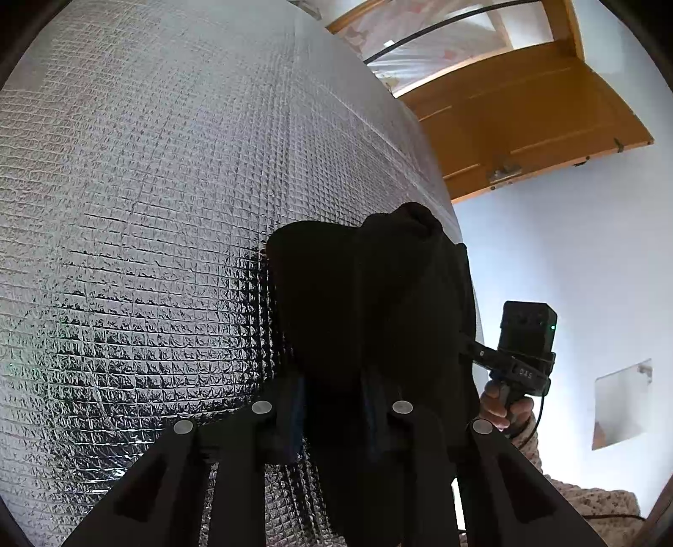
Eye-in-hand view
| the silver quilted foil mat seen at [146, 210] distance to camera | 0.088 m. |
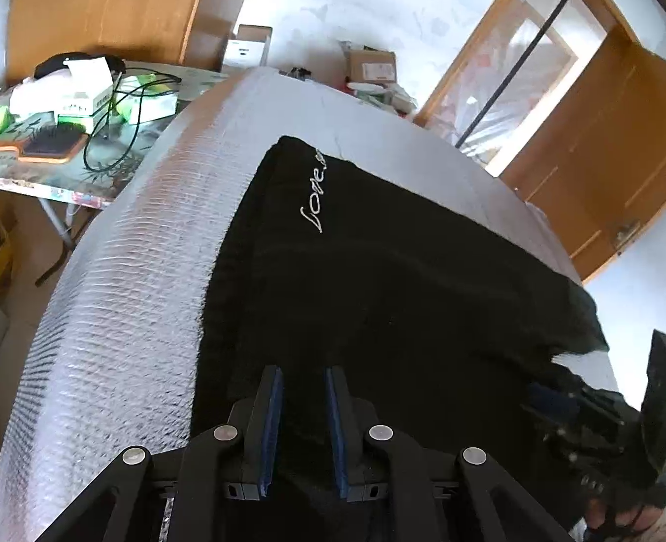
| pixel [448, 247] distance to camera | 0.270 m. |
